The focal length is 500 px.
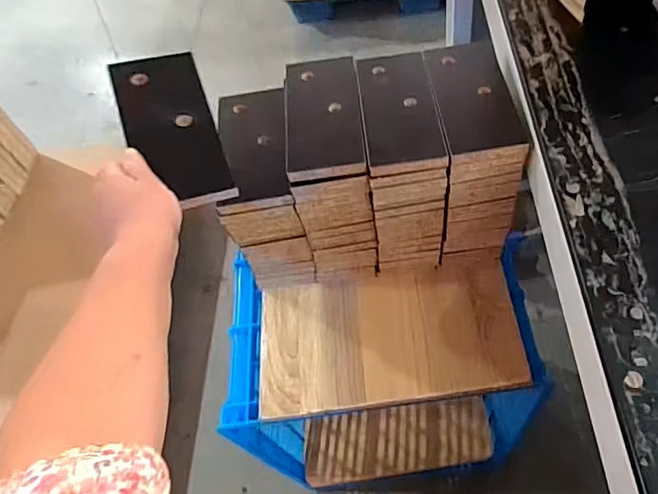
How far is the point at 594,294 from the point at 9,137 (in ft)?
6.707

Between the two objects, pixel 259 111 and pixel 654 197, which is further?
pixel 259 111

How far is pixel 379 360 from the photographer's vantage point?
695 millimetres

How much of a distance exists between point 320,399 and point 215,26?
95.50 inches

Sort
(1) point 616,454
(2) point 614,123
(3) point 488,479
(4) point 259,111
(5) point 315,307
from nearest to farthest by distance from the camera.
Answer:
(1) point 616,454 < (2) point 614,123 < (4) point 259,111 < (5) point 315,307 < (3) point 488,479

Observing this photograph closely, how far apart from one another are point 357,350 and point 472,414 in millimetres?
520

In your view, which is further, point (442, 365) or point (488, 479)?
point (488, 479)

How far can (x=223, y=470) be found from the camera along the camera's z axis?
1.303 meters

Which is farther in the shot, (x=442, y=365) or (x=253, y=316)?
(x=253, y=316)

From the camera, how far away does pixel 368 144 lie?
583 millimetres

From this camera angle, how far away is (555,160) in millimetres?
503

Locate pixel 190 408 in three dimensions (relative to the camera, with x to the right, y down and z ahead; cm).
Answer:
(-36.9, 44.7, 143.7)

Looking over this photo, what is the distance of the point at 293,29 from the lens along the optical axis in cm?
252.9

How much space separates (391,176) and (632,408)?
342 millimetres

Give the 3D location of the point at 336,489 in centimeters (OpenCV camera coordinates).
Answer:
(2.5, 60.4, 123.3)

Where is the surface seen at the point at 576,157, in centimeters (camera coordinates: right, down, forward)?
(26.3, -9.4, 50.1)

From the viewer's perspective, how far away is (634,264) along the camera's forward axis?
42.3cm

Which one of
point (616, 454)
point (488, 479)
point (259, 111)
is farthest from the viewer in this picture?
point (488, 479)

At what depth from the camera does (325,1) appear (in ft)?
7.956

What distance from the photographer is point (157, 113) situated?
0.598m

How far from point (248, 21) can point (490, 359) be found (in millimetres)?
2419

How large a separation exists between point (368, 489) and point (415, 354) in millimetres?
701

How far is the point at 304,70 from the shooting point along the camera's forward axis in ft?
2.261
